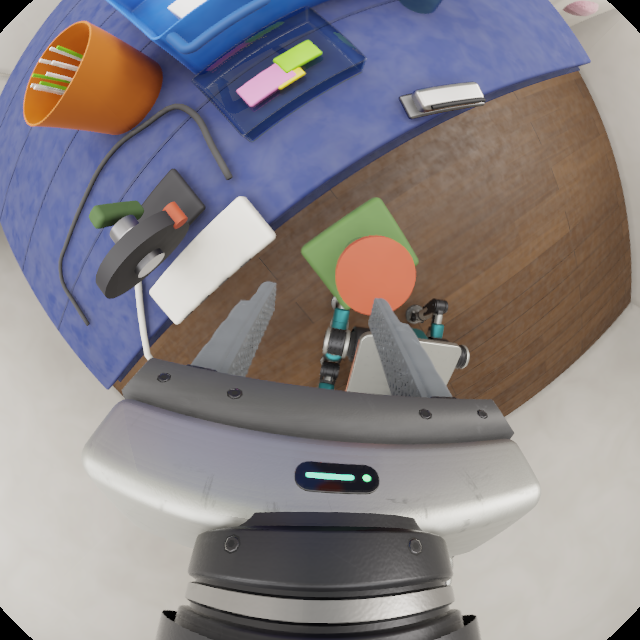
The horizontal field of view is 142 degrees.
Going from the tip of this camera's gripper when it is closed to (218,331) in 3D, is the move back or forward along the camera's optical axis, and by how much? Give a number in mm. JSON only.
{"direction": "back", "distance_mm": 88}

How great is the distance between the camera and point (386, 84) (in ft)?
0.926

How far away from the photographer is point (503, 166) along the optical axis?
90.1 centimetres

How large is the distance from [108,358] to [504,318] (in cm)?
181.0

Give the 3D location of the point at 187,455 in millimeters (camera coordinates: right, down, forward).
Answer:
(-30, 30, 48)

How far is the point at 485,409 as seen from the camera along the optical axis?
77 millimetres

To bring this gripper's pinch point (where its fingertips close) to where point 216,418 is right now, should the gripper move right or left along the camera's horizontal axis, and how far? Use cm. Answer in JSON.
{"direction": "left", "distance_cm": 3.0}

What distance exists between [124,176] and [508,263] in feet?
5.228

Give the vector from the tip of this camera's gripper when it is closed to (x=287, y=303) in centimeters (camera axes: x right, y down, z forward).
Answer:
(-16.1, -6.7, 104.1)

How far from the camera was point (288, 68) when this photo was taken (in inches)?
10.16

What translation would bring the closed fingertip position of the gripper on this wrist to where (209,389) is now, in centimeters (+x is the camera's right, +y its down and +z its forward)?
(-3.6, 3.4, -13.8)

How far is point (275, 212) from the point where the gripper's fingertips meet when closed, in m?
0.247

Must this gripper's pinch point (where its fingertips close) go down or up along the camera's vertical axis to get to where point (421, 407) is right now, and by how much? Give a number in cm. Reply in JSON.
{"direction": "down", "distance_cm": 4.1}

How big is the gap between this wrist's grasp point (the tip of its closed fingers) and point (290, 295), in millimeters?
1038

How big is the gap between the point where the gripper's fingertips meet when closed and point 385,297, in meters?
0.094

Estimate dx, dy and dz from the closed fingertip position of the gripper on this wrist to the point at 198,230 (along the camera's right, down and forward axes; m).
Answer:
(-0.212, -0.141, 0.186)

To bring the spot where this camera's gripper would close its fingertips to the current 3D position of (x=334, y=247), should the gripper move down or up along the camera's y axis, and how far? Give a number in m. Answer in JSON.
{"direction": "up", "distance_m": 0.089}

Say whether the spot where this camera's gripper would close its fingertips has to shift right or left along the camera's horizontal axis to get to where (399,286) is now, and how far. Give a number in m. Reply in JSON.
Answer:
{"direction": "right", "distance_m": 0.082}

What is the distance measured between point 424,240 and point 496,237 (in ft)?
1.384

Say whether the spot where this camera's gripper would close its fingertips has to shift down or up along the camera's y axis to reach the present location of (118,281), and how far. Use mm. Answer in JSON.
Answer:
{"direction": "up", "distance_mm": 34}
